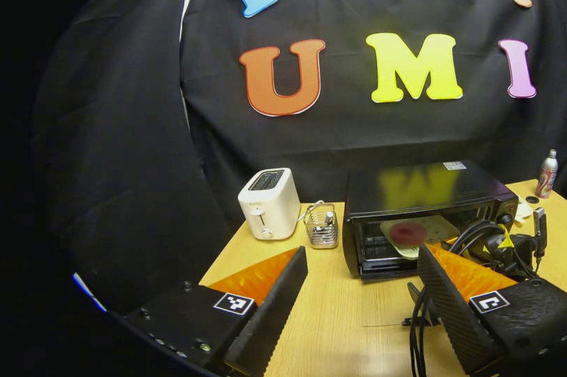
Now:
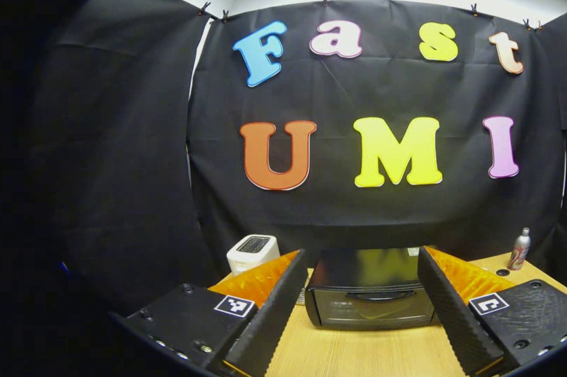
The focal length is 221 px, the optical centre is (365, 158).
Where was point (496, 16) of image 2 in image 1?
out of view
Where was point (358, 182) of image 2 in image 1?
[375, 98]
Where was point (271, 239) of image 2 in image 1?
[285, 172]
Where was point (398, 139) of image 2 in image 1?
[415, 53]
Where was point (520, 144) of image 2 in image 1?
[535, 70]
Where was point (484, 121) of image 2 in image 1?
[500, 42]
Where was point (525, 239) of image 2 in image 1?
[552, 162]
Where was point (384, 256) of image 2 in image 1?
[421, 169]
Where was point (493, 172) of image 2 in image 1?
[512, 92]
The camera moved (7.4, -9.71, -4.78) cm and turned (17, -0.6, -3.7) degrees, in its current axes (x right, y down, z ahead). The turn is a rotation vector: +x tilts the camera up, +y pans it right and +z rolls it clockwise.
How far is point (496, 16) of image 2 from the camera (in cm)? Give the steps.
Match in image 1: out of view, so can't triangulate
Depth by eye: about 80.0 cm
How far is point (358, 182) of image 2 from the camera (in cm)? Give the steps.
Match in image 1: (375, 98)
Lens distortion: too large to triangulate
Depth by eye: about 78.4 cm
